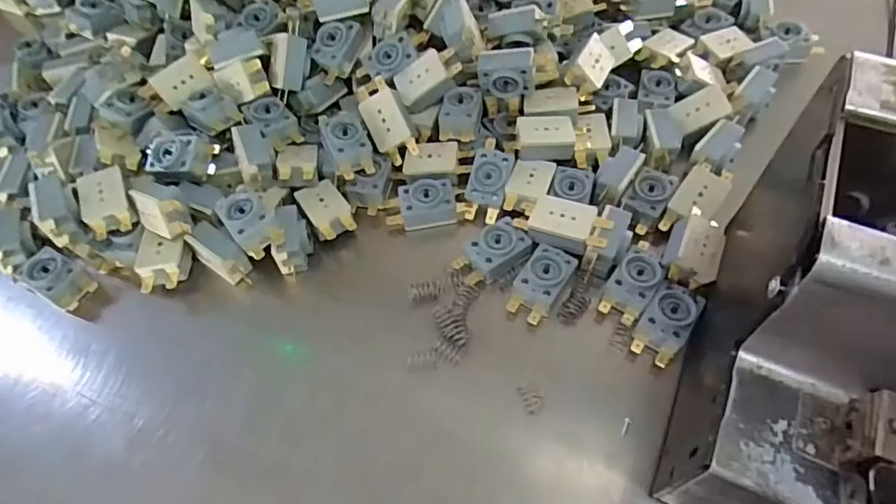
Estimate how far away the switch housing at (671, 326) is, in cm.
31.5
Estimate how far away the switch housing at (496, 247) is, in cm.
34.1
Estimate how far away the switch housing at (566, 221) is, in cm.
33.9
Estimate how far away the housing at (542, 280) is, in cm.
33.0
